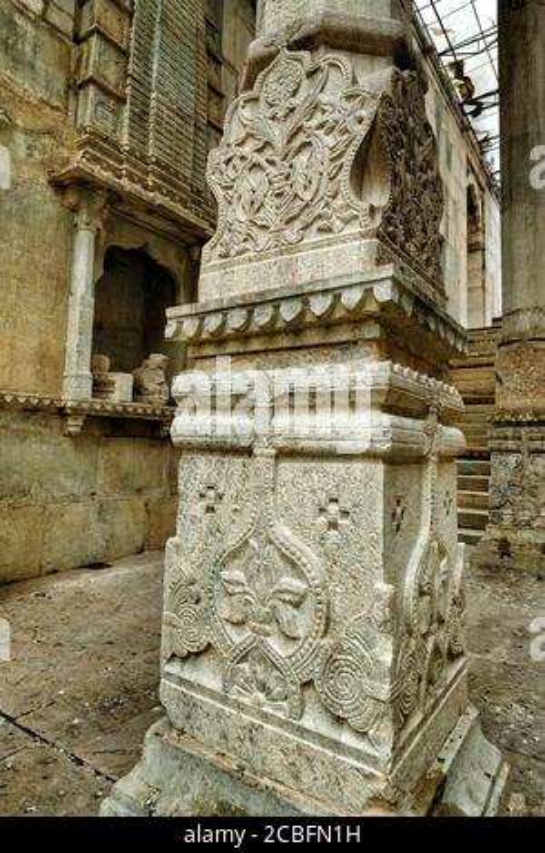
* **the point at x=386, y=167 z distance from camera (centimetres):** 111.3
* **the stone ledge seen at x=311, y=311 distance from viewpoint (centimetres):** 106.4
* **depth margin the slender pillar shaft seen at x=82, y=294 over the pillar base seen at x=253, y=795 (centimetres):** 241.0
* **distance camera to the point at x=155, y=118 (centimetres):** 390.4
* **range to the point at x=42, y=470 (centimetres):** 325.0
